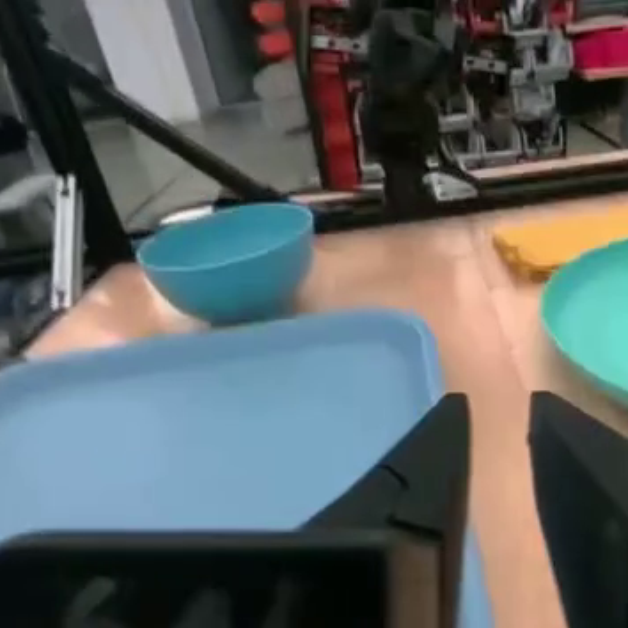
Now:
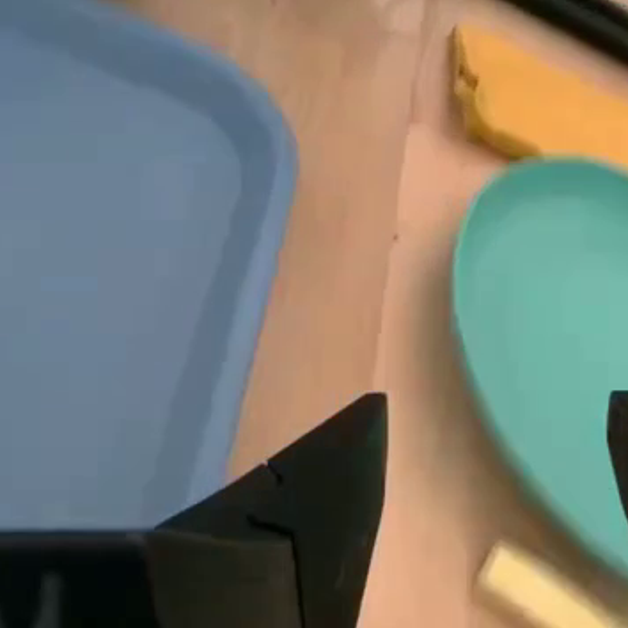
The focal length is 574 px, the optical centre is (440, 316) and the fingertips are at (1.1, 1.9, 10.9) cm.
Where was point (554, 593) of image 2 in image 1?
out of view
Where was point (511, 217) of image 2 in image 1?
[575, 296]
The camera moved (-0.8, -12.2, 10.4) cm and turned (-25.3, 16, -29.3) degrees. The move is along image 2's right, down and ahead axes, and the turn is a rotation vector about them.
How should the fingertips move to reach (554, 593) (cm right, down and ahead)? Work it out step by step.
Same point in image 1: out of view, so can't triangulate
Depth by eye ~ 21.7 cm
Right of the camera = (x - centre x) * depth / focal length = (554 - 440) * 21.7 / 574 = 4.3 cm
Down from the camera = (y - centre y) * depth / focal length = (593 - 316) * 21.7 / 574 = 10.5 cm
From the fingertips = (right, down, depth) - fingertips = (4.3, 10.5, 21.7) - (1.1, 1.9, 10.9) = (3.2, 8.6, 10.8) cm
Between the fingers? no
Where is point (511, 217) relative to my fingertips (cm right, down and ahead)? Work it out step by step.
Same point in image 1: (575, 296)
Lens distortion: small
With the camera's turn undone = (575, 296) rotated by (25.3, -16, 29.3) degrees = (482, 71)
Shift in y = 71 - 217 = -146 px
Pixels from centre = 71 - 316 = -245 px
Depth = (focal length * move down - pixels from centre * move ahead) / shift = (574 * (-12.2) - (-245) * 10.4) / (-146) = (-7002.8 - (-2548)) / (-146) = -4454.8 / (-146) = 30.5 cm
Right of the camera = (x - centre x) * depth / focal length = (511 - 440) * 30.5 / 574 = 3.8 cm
Down from the camera = (y - centre y) * depth / focal length = (217 - 316) * 30.5 / 574 = -5.3 cm
From the fingertips = (right, down, depth) - fingertips = (3.8, -5.3, 30.5) - (1.1, 1.9, 10.9) = (2.7, -7.2, 19.6) cm
Between the fingers? no
